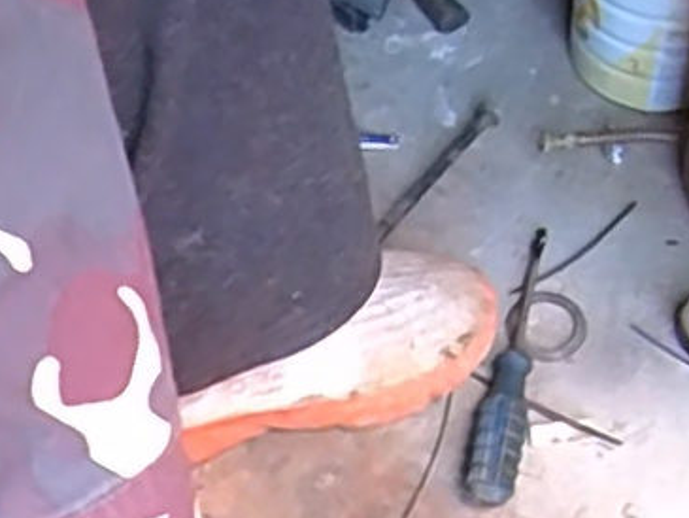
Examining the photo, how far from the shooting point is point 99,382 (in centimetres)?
31.1

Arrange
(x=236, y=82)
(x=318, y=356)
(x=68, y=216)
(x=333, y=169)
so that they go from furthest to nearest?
(x=318, y=356) → (x=333, y=169) → (x=236, y=82) → (x=68, y=216)

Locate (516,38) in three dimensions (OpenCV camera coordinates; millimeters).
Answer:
(131, -168, 825)

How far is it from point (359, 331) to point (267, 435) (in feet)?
0.30

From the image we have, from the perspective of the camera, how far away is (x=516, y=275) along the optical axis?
0.71 meters

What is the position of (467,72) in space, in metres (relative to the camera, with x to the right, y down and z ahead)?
(0.092, -0.139, 0.810)

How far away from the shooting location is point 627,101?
76.0cm

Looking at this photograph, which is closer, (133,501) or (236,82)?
(133,501)

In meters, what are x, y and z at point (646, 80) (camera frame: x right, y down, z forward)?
(0.208, -0.123, 0.737)

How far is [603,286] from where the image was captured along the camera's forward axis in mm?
694

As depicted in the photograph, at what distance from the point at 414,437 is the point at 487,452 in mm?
55

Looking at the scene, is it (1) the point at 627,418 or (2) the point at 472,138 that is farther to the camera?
(2) the point at 472,138

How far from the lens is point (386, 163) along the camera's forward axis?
762 mm

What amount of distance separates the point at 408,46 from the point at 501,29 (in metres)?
0.07

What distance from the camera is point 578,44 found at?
2.528ft

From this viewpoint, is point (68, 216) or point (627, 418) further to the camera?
point (627, 418)

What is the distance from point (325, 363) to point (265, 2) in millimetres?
242

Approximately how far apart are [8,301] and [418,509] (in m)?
0.37

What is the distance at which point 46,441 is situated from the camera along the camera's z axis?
0.31 metres

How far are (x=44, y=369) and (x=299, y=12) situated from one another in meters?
0.20

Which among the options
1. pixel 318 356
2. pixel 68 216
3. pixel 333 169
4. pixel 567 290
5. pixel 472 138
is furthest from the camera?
pixel 472 138

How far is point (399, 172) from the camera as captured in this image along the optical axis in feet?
2.48

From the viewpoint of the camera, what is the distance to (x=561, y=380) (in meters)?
0.65
